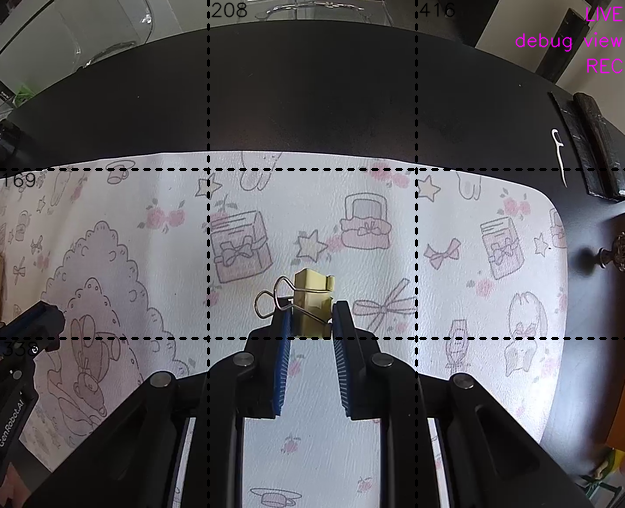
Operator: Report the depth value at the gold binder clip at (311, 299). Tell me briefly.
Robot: I'd say 12.5cm.
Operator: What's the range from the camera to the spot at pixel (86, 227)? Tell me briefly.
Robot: About 17.4cm.
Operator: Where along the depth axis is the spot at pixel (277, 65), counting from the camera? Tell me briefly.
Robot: It's roughly 19.4cm from the lens.
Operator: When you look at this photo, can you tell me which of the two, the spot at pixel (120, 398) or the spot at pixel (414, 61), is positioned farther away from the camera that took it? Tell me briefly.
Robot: The spot at pixel (414, 61) is more distant.
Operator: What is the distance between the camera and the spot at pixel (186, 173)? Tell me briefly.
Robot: I'd say 17.9cm.
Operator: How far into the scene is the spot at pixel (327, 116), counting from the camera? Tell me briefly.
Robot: It's 18.3cm away.
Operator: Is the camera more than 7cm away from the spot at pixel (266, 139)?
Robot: yes
